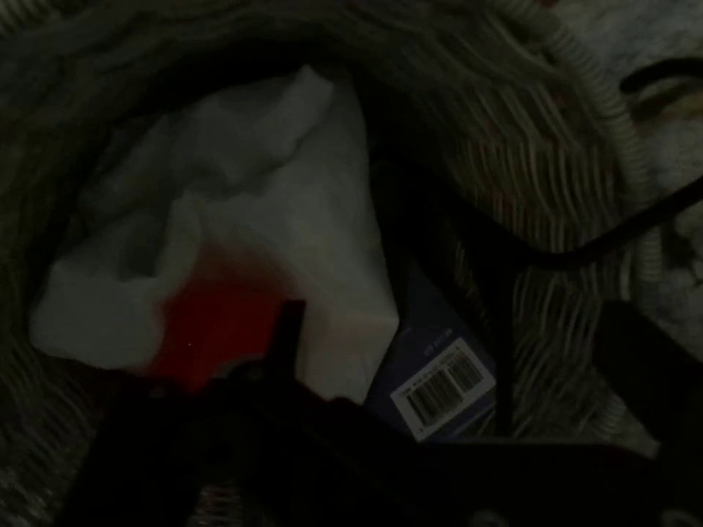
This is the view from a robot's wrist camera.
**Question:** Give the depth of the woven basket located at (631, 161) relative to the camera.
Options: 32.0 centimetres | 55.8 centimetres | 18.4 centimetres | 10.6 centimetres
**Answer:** 18.4 centimetres

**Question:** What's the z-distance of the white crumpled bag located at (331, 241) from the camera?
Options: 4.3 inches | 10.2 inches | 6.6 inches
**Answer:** 10.2 inches

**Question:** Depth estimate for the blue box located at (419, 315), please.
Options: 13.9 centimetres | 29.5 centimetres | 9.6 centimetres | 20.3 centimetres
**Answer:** 29.5 centimetres

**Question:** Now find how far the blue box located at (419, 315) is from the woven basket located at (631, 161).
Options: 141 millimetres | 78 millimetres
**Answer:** 141 millimetres

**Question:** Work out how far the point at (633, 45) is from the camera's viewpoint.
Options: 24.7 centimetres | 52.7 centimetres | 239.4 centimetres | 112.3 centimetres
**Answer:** 24.7 centimetres

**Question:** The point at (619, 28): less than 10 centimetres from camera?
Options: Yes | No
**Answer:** No

